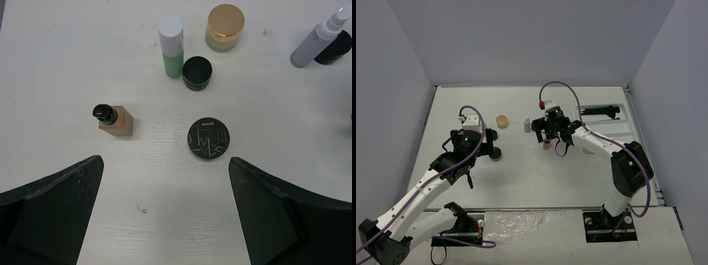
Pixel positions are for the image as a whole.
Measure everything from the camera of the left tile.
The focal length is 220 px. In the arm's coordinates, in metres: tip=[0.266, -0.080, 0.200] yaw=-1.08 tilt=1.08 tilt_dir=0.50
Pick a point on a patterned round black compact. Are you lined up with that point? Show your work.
Patterned round black compact: pixel (208, 138)
Going straight down, the gripper lands at: (172, 171)
Error right in the picture: about 0.052 m
Error up in the picture: about 0.045 m
Picture right, in the arm's axes = (cos(yaw), sin(yaw)) = (cos(-1.08), sin(-1.08)) = (0.471, -0.882)
Picture up, in the arm's axes = (-sin(yaw), cos(yaw)) = (0.882, 0.471)
Move = error right * picture right + error up * picture up = 0.052 * (0.471, -0.882) + 0.045 * (0.882, 0.471) = (0.064, -0.025) m
New position = tip + move = (0.266, -0.080) + (0.064, -0.025) = (0.330, -0.105) m
Length of the move = sqrt(0.064^2 + (-0.025)^2) = 0.069 m
Lined up (within 0.02 m)? 0.069 >= 0.02, so no
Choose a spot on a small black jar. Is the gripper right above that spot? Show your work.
Small black jar: pixel (197, 73)
Going straight down, the gripper lands at: (172, 171)
Error right in the picture: about 0.038 m
Error up in the picture: about 0.143 m
Picture right, in the arm's axes = (cos(yaw), sin(yaw)) = (cos(-1.08), sin(-1.08)) = (0.471, -0.882)
Picture up, in the arm's axes = (-sin(yaw), cos(yaw)) = (0.882, 0.471)
Move = error right * picture right + error up * picture up = 0.038 * (0.471, -0.882) + 0.143 * (0.882, 0.471) = (0.144, 0.034) m
New position = tip + move = (0.266, -0.080) + (0.144, 0.034) = (0.410, -0.046) m
Length of the move = sqrt(0.144^2 + 0.034^2) = 0.148 m
Lined up (within 0.02 m)? 0.148 >= 0.02, so no
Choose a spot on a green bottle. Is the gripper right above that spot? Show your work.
Green bottle: pixel (171, 52)
Going straight down, the gripper lands at: (172, 171)
Error right in the picture: about 0.000 m
Error up in the picture: about 0.148 m
Picture right, in the arm's axes = (cos(yaw), sin(yaw)) = (cos(-1.08), sin(-1.08)) = (0.471, -0.882)
Picture up, in the arm's axes = (-sin(yaw), cos(yaw)) = (0.882, 0.471)
Move = error right * picture right + error up * picture up = 0.000 * (0.471, -0.882) + 0.148 * (0.882, 0.471) = (0.131, 0.070) m
New position = tip + move = (0.266, -0.080) + (0.131, 0.070) = (0.397, -0.010) m
Length of the move = sqrt(0.131^2 + 0.070^2) = 0.149 m
Lined up (within 0.02 m)? 0.149 >= 0.02, so no
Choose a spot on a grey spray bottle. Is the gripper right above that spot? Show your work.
Grey spray bottle: pixel (318, 41)
Going straight down, the gripper lands at: (172, 171)
Error right in the picture: about 0.200 m
Error up in the picture: about 0.170 m
Picture right, in the arm's axes = (cos(yaw), sin(yaw)) = (cos(-1.08), sin(-1.08)) = (0.471, -0.882)
Picture up, in the arm's axes = (-sin(yaw), cos(yaw)) = (0.882, 0.471)
Move = error right * picture right + error up * picture up = 0.200 * (0.471, -0.882) + 0.170 * (0.882, 0.471) = (0.244, -0.096) m
New position = tip + move = (0.266, -0.080) + (0.244, -0.096) = (0.510, -0.176) m
Length of the move = sqrt(0.244^2 + (-0.096)^2) = 0.262 m
Lined up (within 0.02 m)? 0.262 >= 0.02, so no
